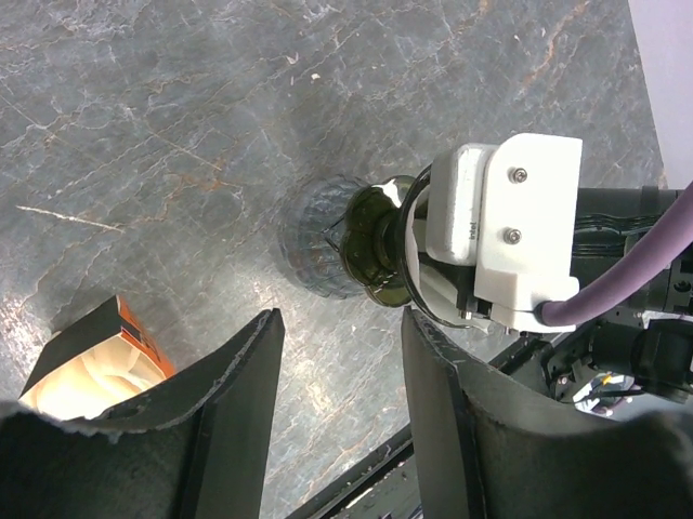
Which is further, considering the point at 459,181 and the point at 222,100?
the point at 222,100

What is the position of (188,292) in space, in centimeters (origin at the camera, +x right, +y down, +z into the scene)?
(-12.6, 2.6, 37.4)

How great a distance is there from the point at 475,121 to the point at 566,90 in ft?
0.530

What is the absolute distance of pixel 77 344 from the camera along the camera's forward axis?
0.827 ft

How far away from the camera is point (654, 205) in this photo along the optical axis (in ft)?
0.663

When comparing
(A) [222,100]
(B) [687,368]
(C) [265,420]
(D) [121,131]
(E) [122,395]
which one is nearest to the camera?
(C) [265,420]

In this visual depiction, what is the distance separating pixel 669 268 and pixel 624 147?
535mm

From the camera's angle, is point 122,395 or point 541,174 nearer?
point 541,174

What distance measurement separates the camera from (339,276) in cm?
40.9

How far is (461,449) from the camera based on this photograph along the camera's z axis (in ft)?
0.249

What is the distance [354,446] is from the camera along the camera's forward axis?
0.455 meters

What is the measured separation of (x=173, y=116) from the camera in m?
0.363

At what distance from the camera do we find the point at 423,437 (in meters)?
0.111

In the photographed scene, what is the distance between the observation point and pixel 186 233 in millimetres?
372

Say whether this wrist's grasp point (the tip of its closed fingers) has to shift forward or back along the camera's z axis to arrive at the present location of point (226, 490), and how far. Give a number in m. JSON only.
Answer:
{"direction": "back", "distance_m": 0.067}

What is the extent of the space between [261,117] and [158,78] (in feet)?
0.277

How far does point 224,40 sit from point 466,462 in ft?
1.278

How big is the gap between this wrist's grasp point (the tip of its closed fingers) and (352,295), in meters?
0.288

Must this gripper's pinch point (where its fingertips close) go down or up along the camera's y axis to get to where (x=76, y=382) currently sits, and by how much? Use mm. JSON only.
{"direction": "down", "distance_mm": 42}

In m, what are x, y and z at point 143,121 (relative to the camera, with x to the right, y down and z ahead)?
(-0.154, -0.105, 0.353)

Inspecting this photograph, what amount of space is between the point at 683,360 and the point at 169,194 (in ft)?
1.748

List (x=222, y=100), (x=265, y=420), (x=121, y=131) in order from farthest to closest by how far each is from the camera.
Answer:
(x=222, y=100) → (x=121, y=131) → (x=265, y=420)

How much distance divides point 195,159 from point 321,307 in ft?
0.552

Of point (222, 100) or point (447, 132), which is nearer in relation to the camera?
point (222, 100)

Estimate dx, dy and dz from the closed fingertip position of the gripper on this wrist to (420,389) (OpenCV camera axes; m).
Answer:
(0.020, 0.013, -0.034)

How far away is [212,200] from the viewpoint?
380mm

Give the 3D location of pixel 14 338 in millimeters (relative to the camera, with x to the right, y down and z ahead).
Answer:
(-230, 55, 320)
